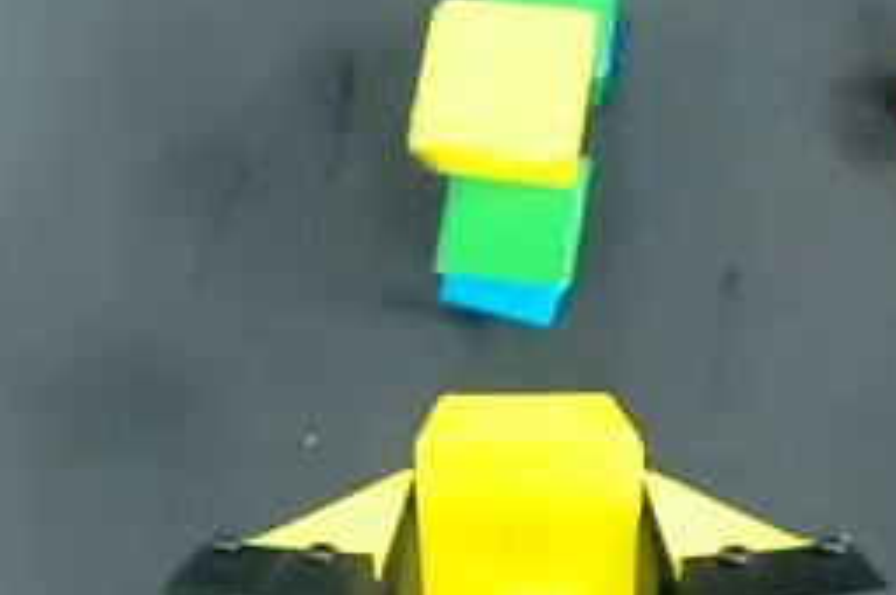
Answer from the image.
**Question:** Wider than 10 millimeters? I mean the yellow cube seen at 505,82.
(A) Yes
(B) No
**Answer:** A

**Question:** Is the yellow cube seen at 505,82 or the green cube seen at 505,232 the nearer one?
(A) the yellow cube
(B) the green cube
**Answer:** A

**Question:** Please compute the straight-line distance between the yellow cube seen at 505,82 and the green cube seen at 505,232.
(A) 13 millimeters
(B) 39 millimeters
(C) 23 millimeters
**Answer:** B

